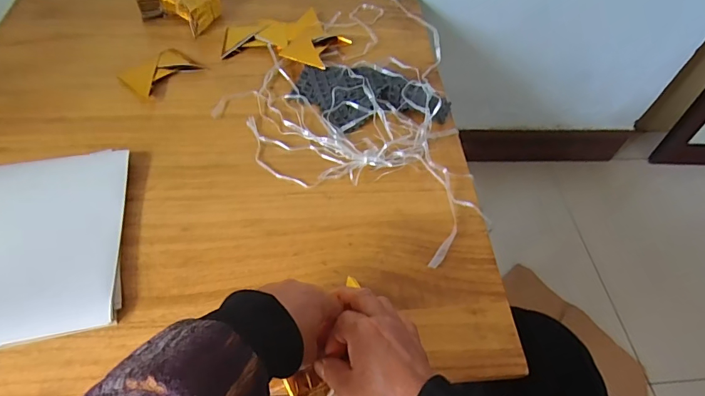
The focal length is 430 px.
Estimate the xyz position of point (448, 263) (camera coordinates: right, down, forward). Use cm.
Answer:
(10.4, 7.1, 46.8)

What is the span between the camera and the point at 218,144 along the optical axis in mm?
550

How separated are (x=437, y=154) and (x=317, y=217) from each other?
0.177 metres

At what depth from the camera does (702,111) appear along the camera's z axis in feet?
3.542

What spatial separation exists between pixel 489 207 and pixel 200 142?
79.7 centimetres

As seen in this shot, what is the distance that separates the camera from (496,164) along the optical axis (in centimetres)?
115.6

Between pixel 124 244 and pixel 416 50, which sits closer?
pixel 124 244

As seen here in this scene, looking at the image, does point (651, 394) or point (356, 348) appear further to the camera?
point (651, 394)

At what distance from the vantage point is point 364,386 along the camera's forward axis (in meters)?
0.308

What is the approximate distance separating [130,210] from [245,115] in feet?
0.615

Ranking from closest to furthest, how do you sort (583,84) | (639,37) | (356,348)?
(356,348) < (639,37) < (583,84)

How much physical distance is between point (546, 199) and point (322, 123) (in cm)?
77.0

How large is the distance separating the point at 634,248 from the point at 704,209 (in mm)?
203

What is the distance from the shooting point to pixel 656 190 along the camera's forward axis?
1230mm

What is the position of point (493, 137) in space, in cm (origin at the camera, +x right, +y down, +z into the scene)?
(36.4, -15.7, 112.0)

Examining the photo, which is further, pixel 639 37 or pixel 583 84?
pixel 583 84

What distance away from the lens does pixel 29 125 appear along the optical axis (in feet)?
1.804

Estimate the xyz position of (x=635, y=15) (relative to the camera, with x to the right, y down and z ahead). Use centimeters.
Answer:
(58.9, -38.0, 90.0)

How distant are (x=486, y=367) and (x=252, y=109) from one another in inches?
16.60

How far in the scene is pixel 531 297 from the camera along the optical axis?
93.4cm

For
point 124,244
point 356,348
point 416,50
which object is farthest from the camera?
point 416,50

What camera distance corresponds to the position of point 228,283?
0.443m

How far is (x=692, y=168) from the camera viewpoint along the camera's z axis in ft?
3.853
